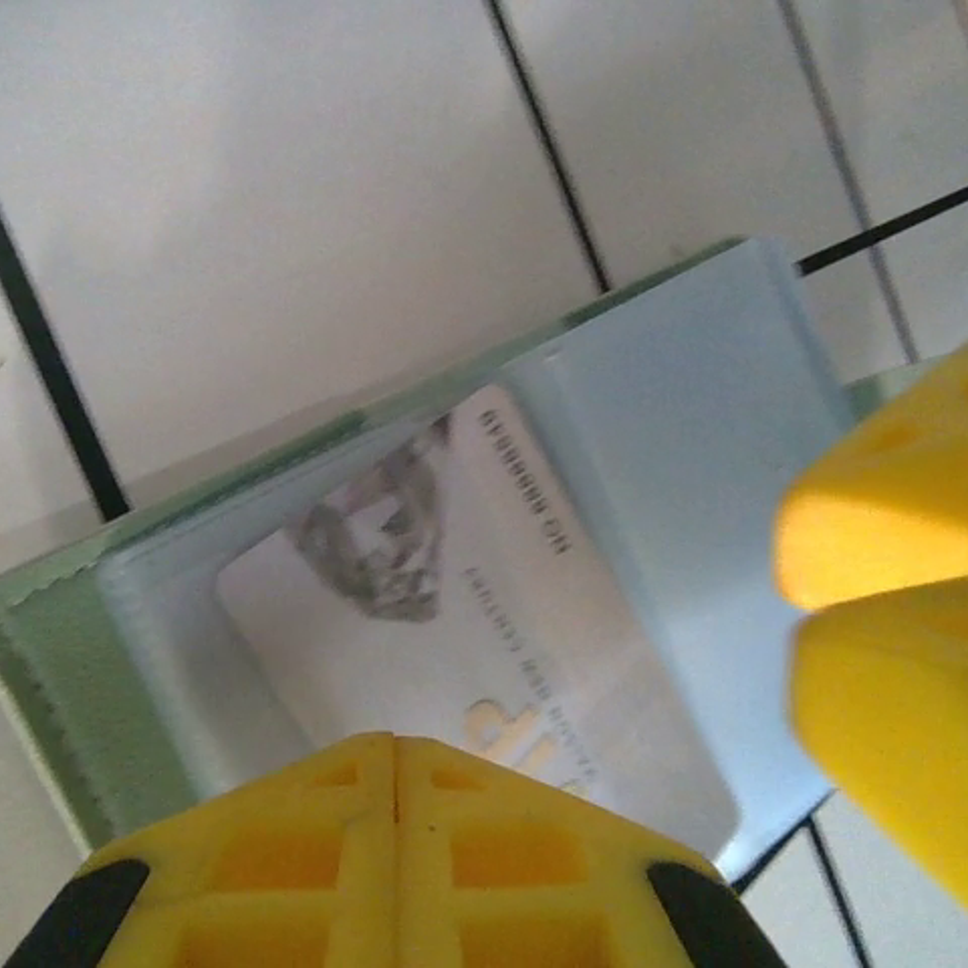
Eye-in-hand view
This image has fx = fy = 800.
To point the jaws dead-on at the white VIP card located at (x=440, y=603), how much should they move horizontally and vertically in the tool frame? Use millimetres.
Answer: Right: 8 millimeters and up: 8 millimeters
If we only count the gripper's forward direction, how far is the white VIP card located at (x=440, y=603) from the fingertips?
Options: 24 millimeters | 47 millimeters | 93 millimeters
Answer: 24 millimeters
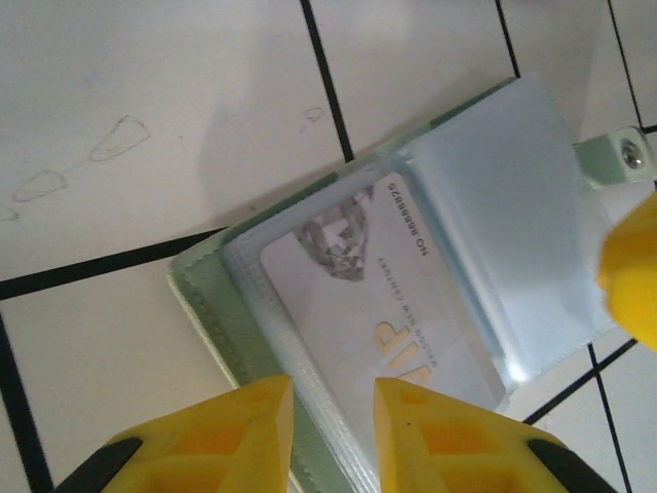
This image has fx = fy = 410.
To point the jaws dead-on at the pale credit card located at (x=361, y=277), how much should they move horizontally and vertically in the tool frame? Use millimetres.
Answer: Right: 9 millimeters and up: 12 millimeters
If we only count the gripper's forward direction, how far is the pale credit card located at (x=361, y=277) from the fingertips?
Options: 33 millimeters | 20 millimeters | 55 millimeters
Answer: 33 millimeters
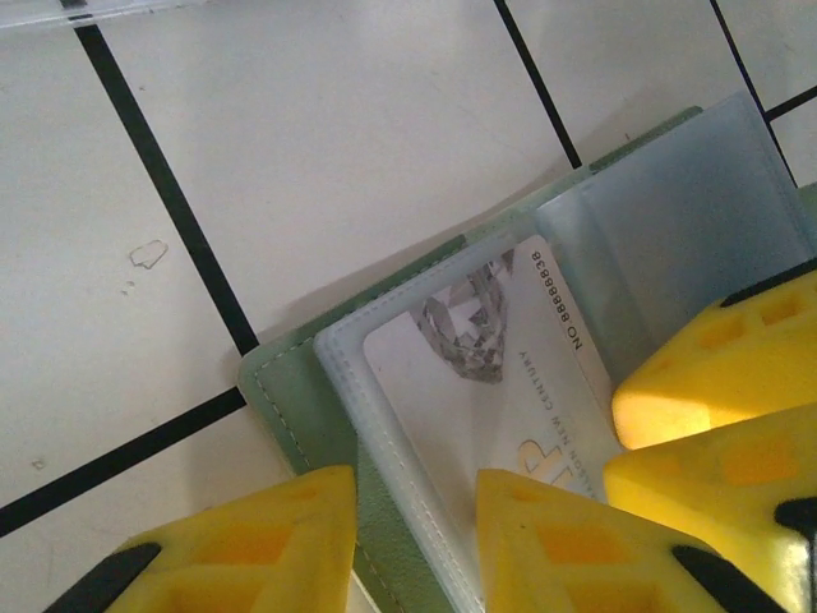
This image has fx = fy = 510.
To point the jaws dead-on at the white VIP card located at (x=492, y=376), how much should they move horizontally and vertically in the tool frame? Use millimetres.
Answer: Right: 16 millimeters and up: 14 millimeters
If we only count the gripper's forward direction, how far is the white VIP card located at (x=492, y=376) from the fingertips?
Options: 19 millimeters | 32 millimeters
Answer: 19 millimeters
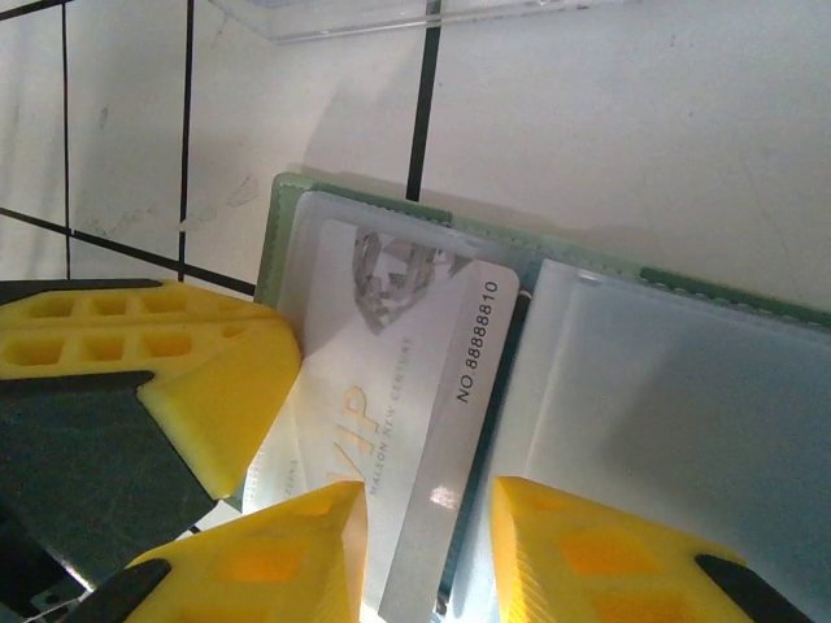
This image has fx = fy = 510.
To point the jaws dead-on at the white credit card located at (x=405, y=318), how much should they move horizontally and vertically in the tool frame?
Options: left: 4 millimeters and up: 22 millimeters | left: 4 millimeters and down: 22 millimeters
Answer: left: 4 millimeters and up: 22 millimeters
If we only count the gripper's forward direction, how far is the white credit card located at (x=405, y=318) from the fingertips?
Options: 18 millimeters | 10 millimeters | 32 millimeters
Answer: 32 millimeters
